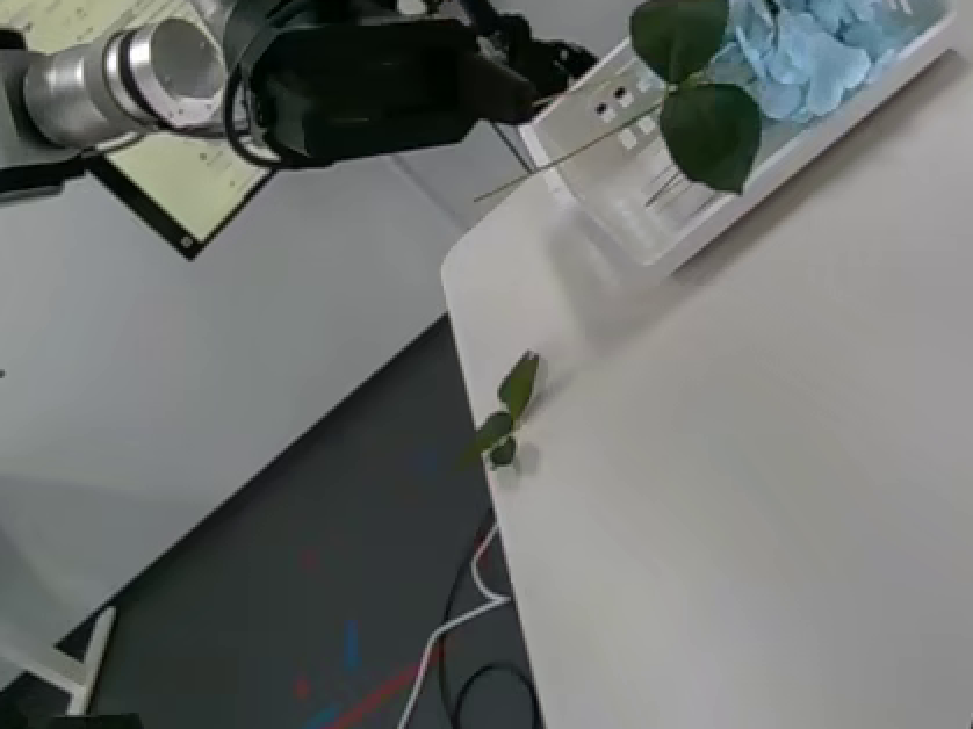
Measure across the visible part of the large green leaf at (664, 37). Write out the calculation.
Real size ≈ 7.7 cm
Edge pixels: (632, 37), (723, 37)
Size in pixels = 723 − 632 = 91 px
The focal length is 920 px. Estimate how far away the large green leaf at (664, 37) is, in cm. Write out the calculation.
Depth = focal length × real size / size in pixels = 920 × 7.7 / 91 = 77.8 cm
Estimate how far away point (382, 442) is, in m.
2.60
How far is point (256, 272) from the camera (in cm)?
261.2
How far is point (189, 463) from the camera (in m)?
2.85
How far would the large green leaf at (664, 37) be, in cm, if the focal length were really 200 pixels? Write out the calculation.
Depth = focal length × real size / size in pixels = 200 × 7.7 / 91 = 16.9 cm
